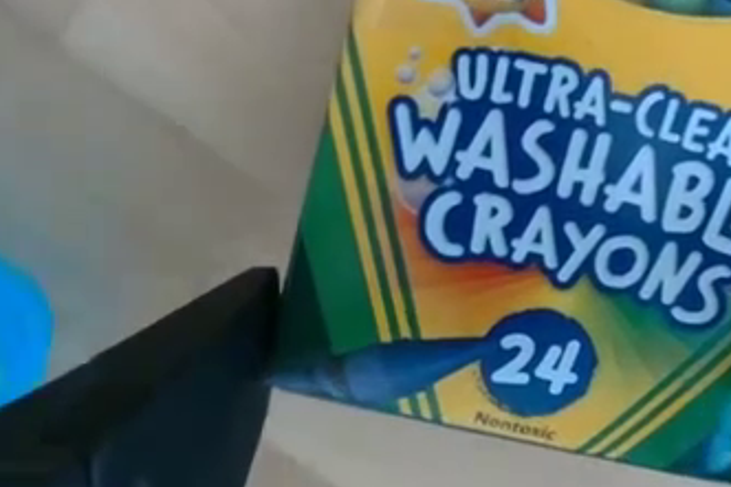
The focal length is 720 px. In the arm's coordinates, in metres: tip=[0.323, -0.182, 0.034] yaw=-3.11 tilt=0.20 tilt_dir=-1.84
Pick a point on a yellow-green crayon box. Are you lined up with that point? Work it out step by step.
Yellow-green crayon box: pixel (615, 159)
Going straight down, the gripper lands at: (502, 299)
Error right in the image ≈ 0.012 m
Error up in the image ≈ 0.024 m
Image right, in the arm's axes = (cos(yaw), sin(yaw)) = (cos(-3.11), sin(-3.11)) = (-1.000, -0.032)
Image up, in the arm's axes = (-sin(yaw), cos(yaw)) = (0.032, -1.000)
Move = error right × image right + error up × image up = 0.012 × (-1.000, -0.032) + 0.024 × (0.032, -1.000) = (-0.011, -0.024) m
Goal = tip + move = (0.323, -0.182) + (-0.011, -0.024) = (0.312, -0.206) m
Distance to move = √((-0.011)² + (-0.024)²) = 0.026 m
Lined up (within 0.02 m)? 0.026 ≥ 0.02, so no
